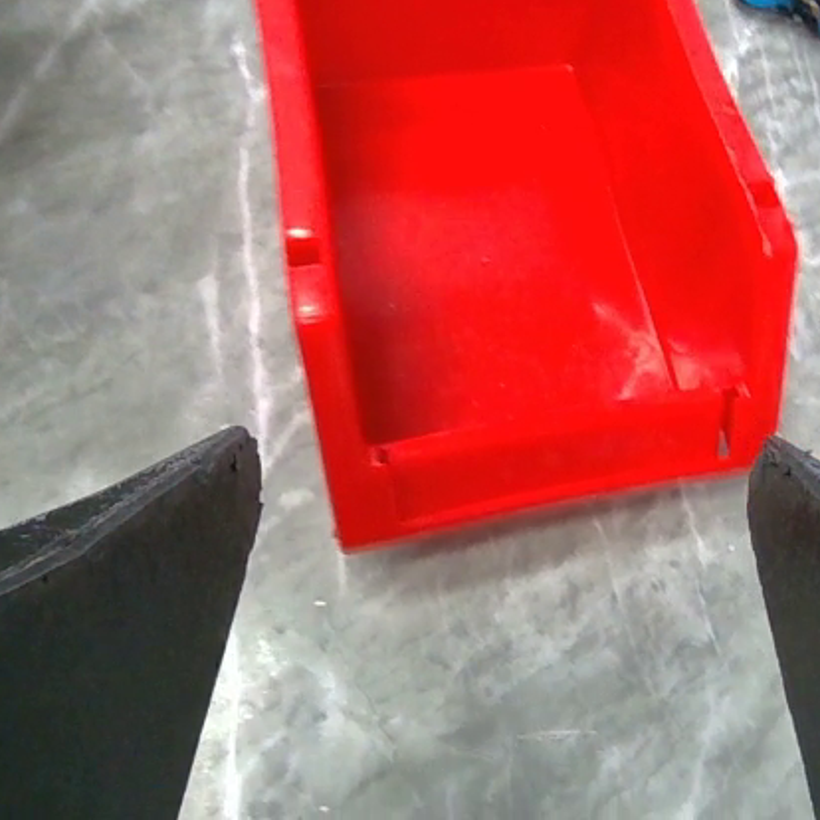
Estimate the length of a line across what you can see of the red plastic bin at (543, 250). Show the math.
True span ≈ 11.8 cm
Edges: (283, 215), (741, 122)
Span in the image = √((741 - 283)² + (215 - 122)²) = 467 px
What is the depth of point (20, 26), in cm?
29.4
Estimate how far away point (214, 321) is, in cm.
26.2
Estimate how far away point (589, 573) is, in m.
0.248
